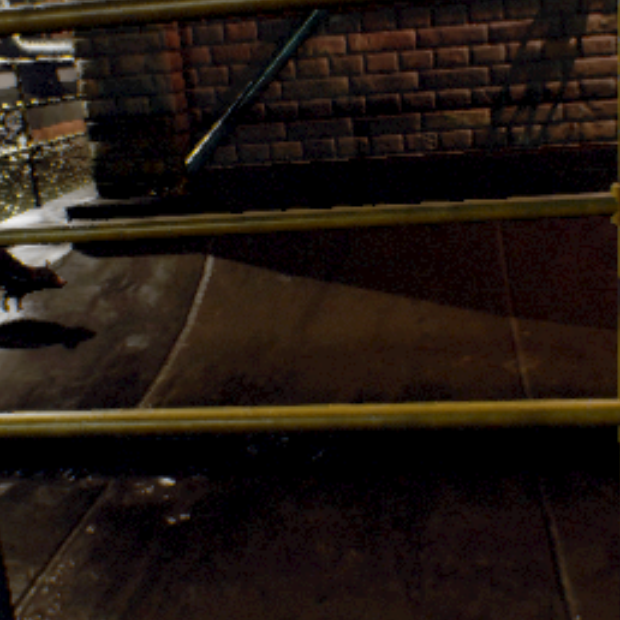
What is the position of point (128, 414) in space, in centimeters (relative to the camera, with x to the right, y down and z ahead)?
(-34, 19, 151)

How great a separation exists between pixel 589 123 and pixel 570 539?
2021mm

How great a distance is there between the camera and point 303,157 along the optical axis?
3.53 meters

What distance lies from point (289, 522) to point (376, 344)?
854mm

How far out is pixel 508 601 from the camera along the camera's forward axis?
1.76 metres

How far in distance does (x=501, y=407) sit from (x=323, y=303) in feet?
5.64

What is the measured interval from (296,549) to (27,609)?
0.63 meters

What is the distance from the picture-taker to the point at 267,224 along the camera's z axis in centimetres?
132

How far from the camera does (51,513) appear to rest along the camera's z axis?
2.29m

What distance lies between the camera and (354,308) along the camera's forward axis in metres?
3.01

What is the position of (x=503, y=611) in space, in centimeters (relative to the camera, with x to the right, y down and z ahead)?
(42, 64, 173)

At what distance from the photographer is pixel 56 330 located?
319 cm

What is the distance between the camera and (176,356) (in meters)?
2.90

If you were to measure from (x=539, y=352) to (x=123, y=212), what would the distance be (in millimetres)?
1905

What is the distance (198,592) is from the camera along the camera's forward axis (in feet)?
6.25

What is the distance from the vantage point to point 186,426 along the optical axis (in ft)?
4.85

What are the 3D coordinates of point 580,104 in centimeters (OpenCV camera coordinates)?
(120, -91, 325)

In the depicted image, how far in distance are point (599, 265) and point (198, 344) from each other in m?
1.59
